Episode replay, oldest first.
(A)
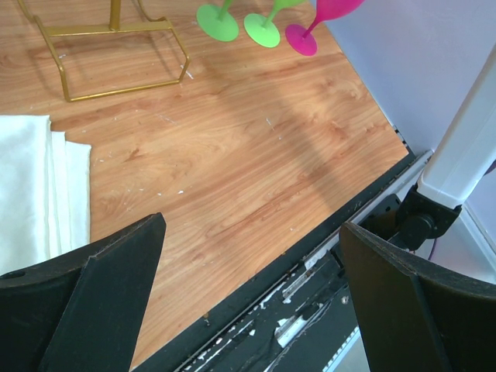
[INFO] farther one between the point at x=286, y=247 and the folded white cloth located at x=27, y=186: the point at x=286, y=247
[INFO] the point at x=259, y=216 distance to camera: 16.3 inches
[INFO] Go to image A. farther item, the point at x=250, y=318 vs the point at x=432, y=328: the point at x=250, y=318
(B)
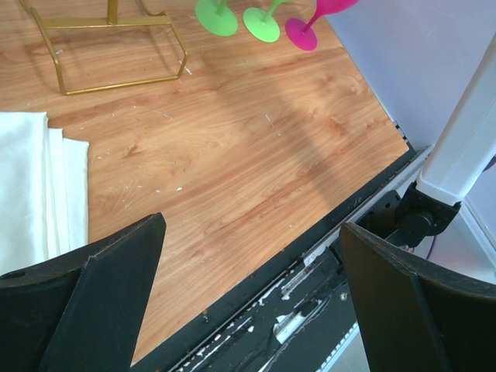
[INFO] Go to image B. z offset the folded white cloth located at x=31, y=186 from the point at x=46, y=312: 8.5 inches
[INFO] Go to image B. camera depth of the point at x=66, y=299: 2.9 inches
